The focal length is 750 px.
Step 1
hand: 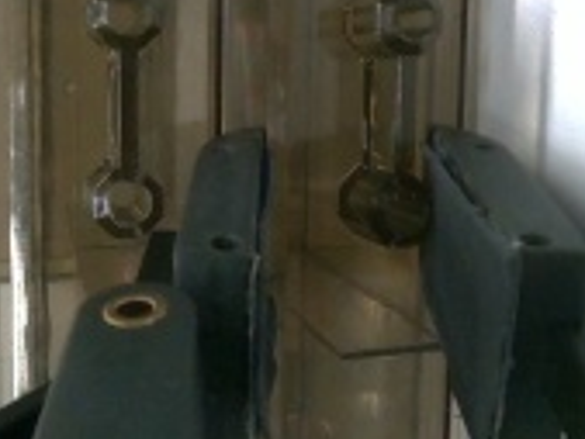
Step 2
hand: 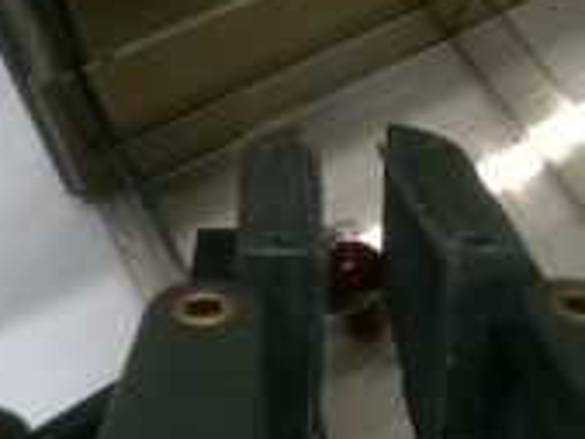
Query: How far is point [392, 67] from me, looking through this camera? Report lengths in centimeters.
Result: 15.4
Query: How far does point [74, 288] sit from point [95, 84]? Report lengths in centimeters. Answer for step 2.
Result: 4.2
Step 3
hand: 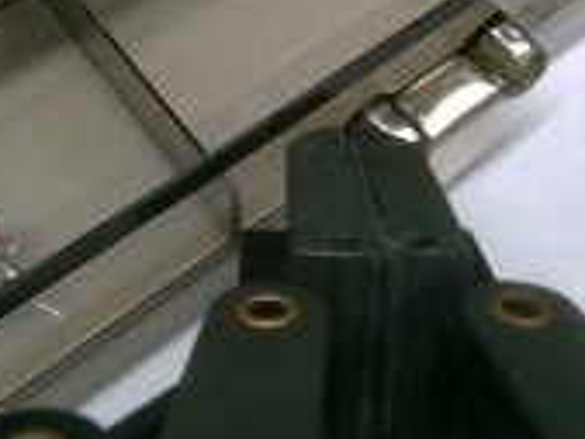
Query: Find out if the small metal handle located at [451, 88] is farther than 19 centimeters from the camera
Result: No
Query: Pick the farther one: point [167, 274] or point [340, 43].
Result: point [340, 43]
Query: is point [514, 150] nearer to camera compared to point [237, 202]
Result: No
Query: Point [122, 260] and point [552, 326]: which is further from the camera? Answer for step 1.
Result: point [122, 260]
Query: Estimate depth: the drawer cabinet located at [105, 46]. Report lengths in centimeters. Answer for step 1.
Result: 8.9
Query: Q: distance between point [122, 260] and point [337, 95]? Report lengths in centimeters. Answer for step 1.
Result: 3.4
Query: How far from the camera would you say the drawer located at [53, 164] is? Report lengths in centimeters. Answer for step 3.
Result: 12.4
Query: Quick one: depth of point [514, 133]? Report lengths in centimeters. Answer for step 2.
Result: 15.1
